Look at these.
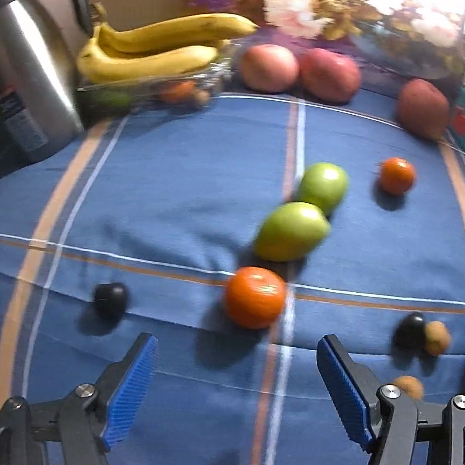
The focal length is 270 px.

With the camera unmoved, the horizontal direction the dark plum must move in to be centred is right.
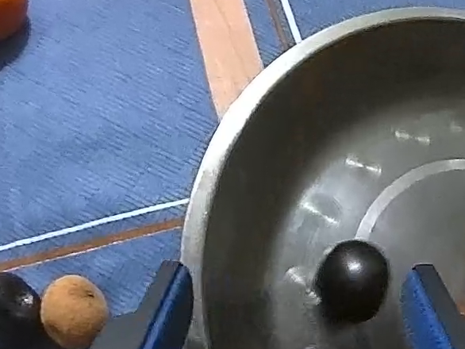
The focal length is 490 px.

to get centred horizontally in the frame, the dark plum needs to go left.
